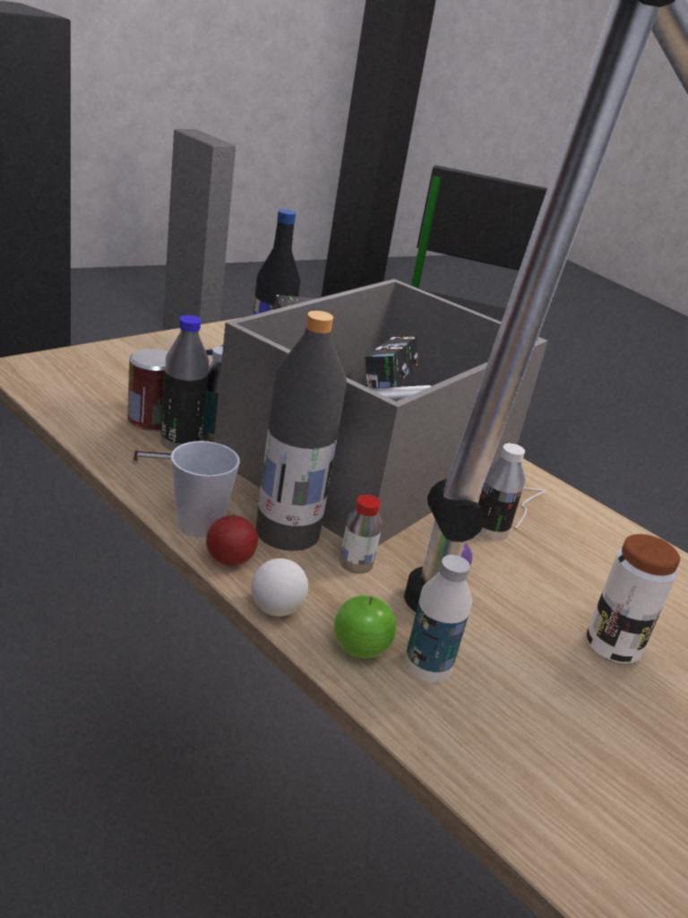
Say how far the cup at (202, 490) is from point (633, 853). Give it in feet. 2.0 feet.
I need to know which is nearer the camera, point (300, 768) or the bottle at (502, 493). The bottle at (502, 493).
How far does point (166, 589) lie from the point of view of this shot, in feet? 6.7 feet.
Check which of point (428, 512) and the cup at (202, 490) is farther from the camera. Point (428, 512).
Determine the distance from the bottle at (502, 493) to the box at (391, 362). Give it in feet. 0.8 feet.
